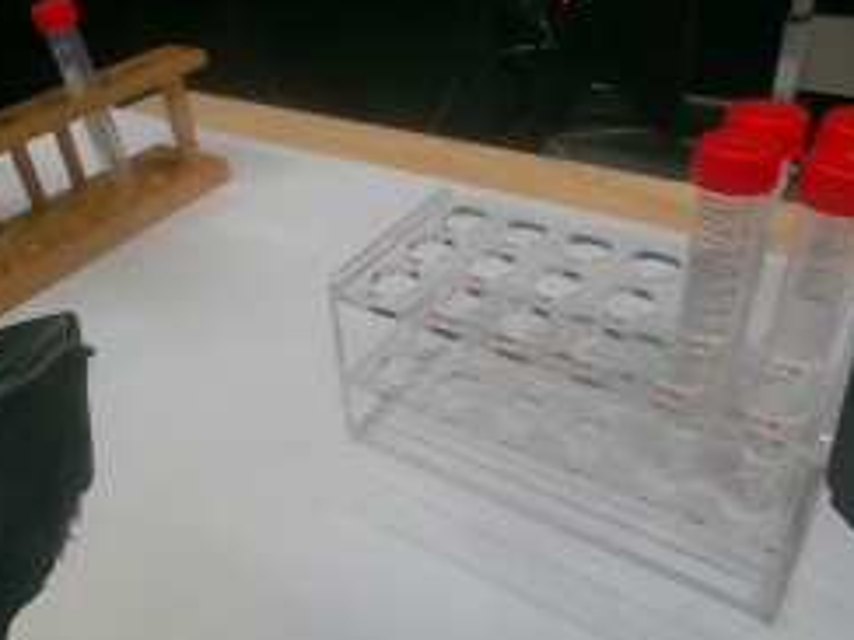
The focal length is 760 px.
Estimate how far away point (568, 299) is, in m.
0.243
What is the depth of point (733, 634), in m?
0.217
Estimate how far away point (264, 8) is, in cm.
163.5
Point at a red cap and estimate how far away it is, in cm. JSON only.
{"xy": [733, 155], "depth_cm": 18.8}
